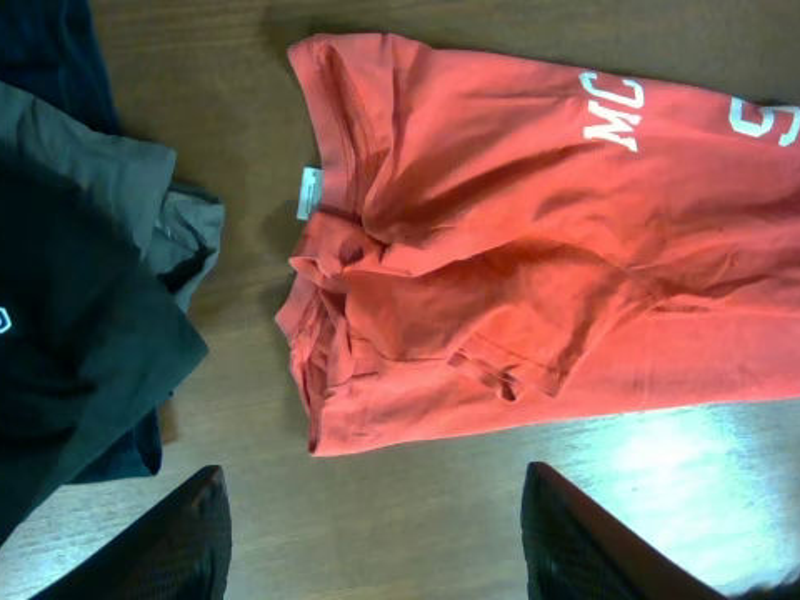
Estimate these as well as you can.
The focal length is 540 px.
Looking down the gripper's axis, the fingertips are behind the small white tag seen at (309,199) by 27.2 cm.
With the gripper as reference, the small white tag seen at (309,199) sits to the left.
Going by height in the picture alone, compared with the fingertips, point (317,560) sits lower.
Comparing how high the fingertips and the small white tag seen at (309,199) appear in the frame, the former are lower.
